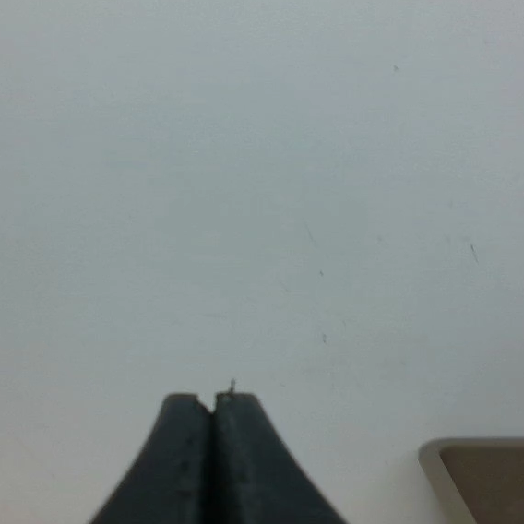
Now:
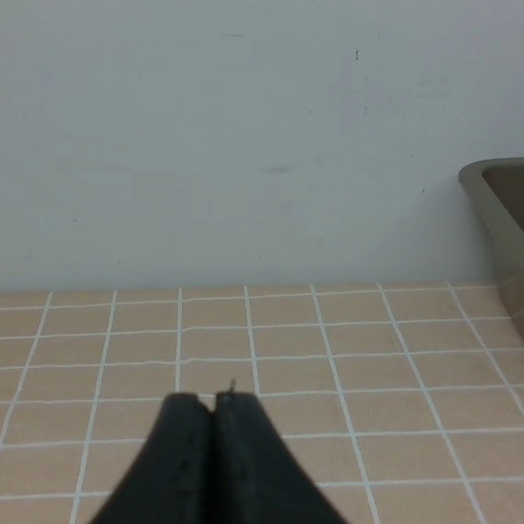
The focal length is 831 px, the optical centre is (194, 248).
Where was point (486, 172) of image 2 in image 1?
[443, 451]
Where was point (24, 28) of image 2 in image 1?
[22, 297]
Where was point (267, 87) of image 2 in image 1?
[241, 359]
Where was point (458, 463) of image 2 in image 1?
out of view
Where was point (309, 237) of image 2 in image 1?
hidden
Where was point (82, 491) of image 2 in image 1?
out of view
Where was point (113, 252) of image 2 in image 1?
[86, 508]
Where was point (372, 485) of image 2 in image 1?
out of view
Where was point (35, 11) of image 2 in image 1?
[33, 283]
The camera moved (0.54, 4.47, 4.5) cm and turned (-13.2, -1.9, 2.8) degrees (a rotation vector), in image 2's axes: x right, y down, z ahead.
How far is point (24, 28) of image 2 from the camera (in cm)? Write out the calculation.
In image 1: (22, 297)
Lens distortion: small
With the camera's turn undone = (22, 297) rotated by (13.2, 1.9, -2.8) degrees = (47, 112)
Shift in y = 112 - 28 = 84 px
Pixels from centre = 112 - 248 = -136 px
Depth = (focal length × move down - pixels from centre × move ahead) / shift = (831 × 4.47 - (-136) × 4.5) / 84 = (3714.57 - (-612)) / 84 = 4326.57 / 84 = 51.5 cm
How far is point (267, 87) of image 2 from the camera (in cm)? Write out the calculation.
In image 1: (241, 359)
Lens distortion: small
With the camera's turn undone = (241, 359) rotated by (13.2, 1.9, -2.8) degrees = (269, 164)
Shift in y = 164 - 87 = 77 px
Pixels from centre = 164 - 248 = -84 px
Depth = (focal length × move down - pixels from centre × move ahead) / shift = (831 × 4.47 - (-84) × 4.5) / 77 = (3714.57 - (-378)) / 77 = 4092.57 / 77 = 53.2 cm
